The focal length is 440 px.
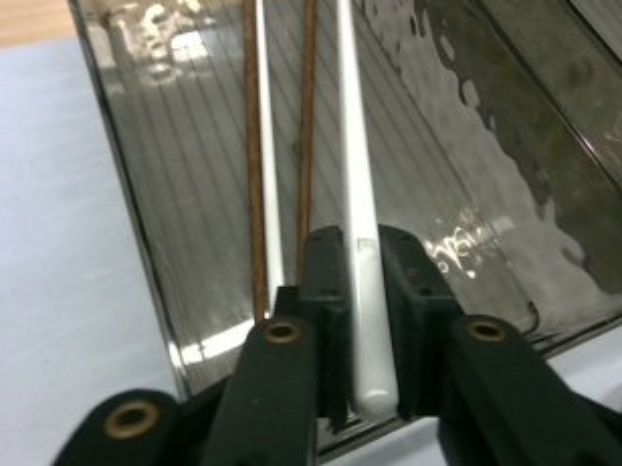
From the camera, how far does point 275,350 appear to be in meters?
0.07

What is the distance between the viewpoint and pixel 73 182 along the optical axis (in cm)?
21.1

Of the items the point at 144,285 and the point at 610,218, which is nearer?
the point at 610,218

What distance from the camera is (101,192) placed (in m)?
0.21

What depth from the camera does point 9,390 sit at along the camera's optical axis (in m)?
0.17

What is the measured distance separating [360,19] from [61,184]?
0.19 m

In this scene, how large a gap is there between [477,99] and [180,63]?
0.16 meters

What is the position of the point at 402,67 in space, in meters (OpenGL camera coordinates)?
(0.052, 0.094, -0.247)

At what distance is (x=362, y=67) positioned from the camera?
253mm

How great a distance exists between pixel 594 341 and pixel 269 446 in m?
0.21

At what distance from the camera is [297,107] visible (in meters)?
0.24

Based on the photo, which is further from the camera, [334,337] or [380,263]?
[380,263]

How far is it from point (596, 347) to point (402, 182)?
0.12 metres

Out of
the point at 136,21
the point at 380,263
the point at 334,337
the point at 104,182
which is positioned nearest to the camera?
the point at 334,337

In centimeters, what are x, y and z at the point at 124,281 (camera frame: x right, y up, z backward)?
(-8.2, -2.1, -19.4)

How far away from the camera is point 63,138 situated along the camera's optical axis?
22.0 centimetres

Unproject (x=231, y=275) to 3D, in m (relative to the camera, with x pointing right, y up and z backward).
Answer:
(-0.036, -0.019, -0.198)

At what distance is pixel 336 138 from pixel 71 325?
15.2 centimetres

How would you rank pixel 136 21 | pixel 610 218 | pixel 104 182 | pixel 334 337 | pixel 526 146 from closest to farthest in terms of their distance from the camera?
pixel 334 337 < pixel 610 218 < pixel 526 146 < pixel 104 182 < pixel 136 21

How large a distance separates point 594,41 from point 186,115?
0.19 m

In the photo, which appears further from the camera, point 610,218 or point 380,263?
point 610,218

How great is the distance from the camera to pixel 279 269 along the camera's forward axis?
19.9 centimetres

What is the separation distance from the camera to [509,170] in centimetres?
19.2
